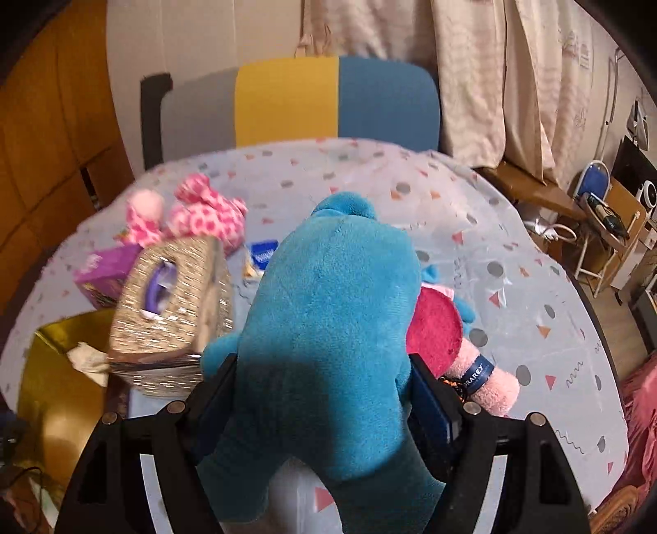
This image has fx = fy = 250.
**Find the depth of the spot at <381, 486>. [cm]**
7

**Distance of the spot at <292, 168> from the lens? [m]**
0.61

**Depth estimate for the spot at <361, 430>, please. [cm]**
8

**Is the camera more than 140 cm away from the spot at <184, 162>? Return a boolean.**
false

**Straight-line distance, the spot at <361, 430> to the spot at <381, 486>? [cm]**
3

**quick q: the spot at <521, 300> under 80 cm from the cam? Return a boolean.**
true

